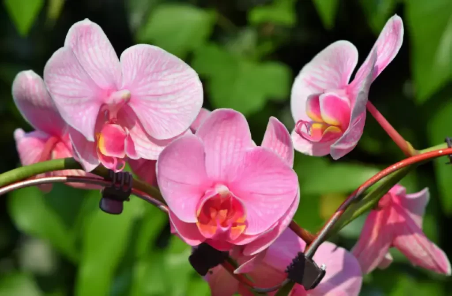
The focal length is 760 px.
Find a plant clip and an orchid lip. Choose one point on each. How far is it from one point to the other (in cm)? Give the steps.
Plant clip: at (116, 192), depth ≈ 40.1 cm
Orchid lip: at (221, 215), depth ≈ 39.5 cm
Gap across the image ≈ 5.7 cm
Depth gap = 40.1 - 39.5 = 0.6 cm
Total distance = sqrt(gap across the image^2 + depth gap^2) = sqrt(5.7^2 + 0.6^2) = 5.7 cm
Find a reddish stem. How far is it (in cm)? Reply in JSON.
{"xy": [391, 130], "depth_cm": 41.7}
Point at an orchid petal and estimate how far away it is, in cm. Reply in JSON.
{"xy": [355, 115], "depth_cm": 39.5}
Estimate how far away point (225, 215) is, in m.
0.40
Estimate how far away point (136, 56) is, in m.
0.41
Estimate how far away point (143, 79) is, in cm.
41.0
